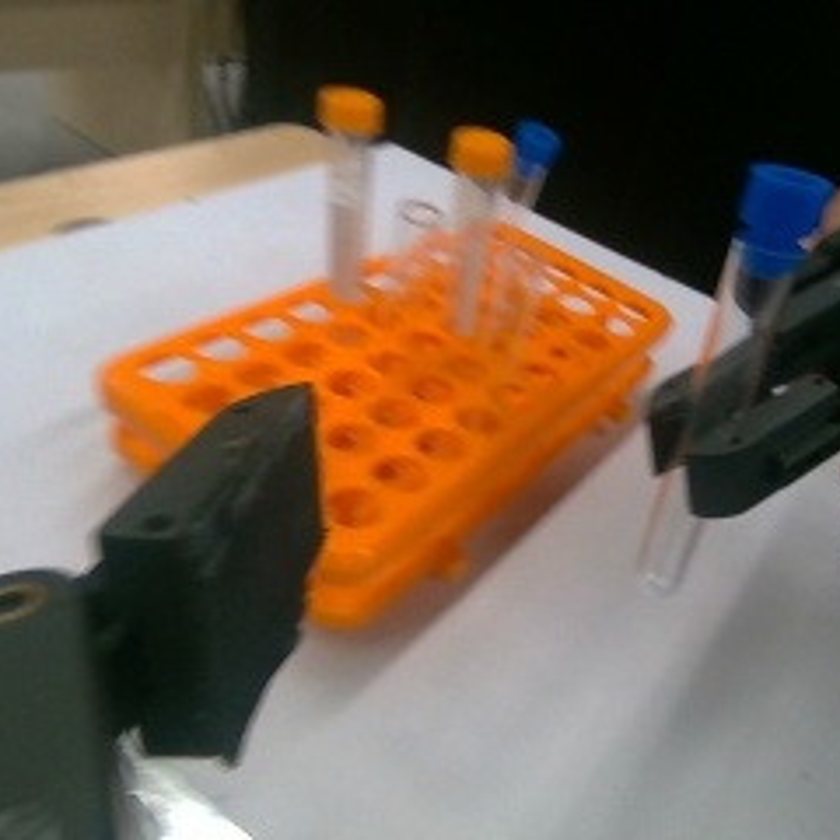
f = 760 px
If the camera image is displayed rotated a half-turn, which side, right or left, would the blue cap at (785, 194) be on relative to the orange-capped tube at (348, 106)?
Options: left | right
left

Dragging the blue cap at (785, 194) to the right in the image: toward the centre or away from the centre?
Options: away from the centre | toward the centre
away from the centre

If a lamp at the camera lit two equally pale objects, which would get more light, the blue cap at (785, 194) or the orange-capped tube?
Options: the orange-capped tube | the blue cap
the blue cap

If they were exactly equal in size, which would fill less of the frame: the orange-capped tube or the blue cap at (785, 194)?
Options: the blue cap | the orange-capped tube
the orange-capped tube

